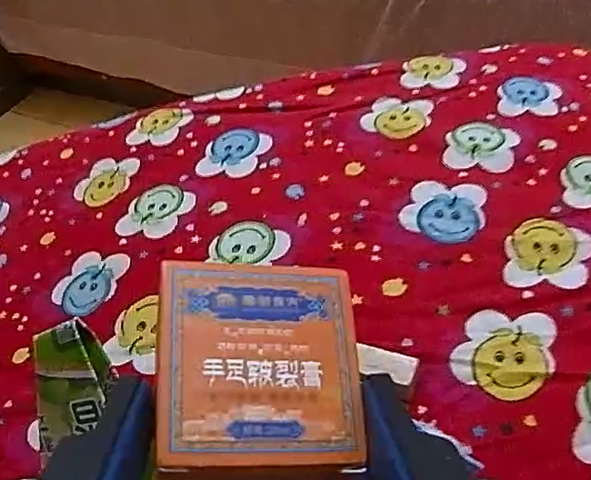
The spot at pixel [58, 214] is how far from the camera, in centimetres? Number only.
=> 28.6
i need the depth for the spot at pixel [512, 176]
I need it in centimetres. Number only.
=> 23.8
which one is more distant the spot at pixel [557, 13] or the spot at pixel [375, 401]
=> spot at pixel [557, 13]
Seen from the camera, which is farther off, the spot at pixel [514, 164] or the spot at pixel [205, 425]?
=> spot at pixel [514, 164]
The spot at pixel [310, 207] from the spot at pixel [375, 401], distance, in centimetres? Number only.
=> 15.1
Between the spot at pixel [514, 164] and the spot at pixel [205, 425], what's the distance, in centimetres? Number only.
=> 19.8
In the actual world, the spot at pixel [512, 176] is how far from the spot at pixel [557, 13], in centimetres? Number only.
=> 54.2
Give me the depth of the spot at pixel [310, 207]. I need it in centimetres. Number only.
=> 24.9
